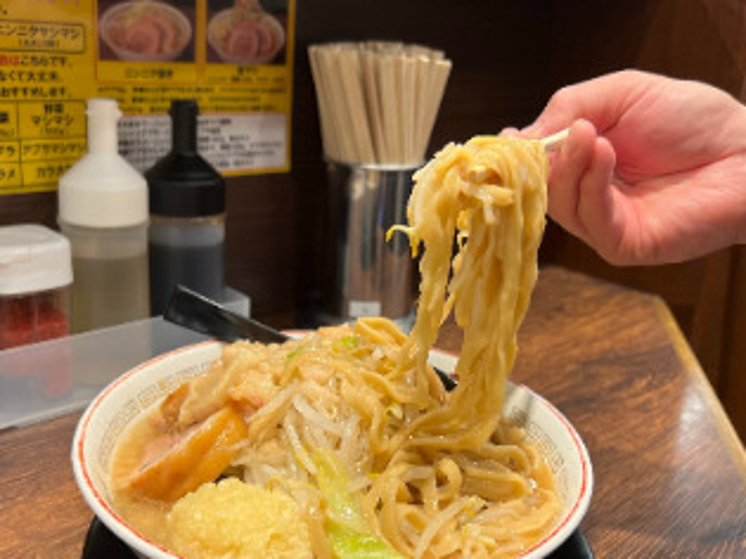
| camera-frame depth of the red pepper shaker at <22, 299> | 77.9cm |
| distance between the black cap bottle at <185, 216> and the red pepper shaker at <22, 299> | 13.6cm |
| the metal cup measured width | 6.8cm |
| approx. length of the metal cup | 12.4cm |
